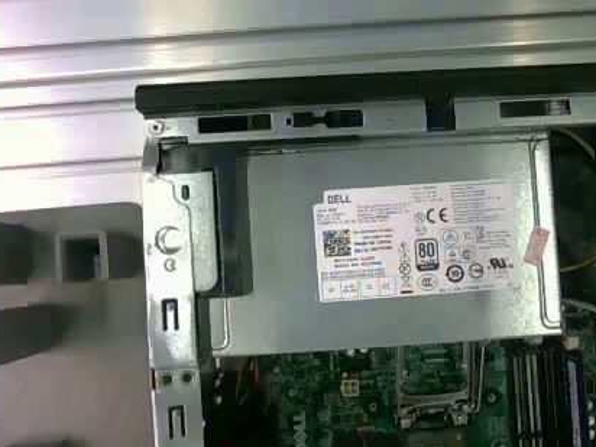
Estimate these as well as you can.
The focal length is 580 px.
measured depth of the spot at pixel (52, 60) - 39.2 cm.
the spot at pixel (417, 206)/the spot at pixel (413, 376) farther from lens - The spot at pixel (413, 376).
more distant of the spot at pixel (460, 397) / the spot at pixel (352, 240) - The spot at pixel (460, 397).
